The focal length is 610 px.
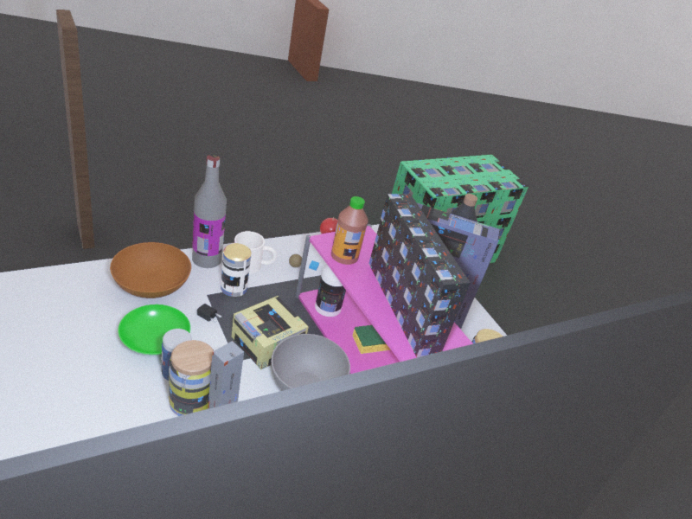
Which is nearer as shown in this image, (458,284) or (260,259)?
(458,284)

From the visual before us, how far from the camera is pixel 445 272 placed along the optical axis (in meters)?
1.103

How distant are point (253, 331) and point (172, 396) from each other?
222 mm

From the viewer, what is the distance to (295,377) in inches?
52.58

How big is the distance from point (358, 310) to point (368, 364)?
7.05 inches

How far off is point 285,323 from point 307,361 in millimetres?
97

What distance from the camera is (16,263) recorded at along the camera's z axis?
2372 millimetres

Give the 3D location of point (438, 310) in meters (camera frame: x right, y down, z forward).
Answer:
(0.169, 0.092, 1.115)

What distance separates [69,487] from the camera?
0.558 m

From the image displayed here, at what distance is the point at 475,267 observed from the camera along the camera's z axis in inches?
57.09

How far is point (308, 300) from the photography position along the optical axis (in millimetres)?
1529

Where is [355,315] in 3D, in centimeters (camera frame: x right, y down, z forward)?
(2.5, 13.8, 151.9)

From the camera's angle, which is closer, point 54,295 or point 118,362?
point 118,362

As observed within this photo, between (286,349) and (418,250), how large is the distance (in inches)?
15.15

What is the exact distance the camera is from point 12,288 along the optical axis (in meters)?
1.389

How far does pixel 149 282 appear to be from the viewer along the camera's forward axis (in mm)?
1481

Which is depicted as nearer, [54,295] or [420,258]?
[420,258]

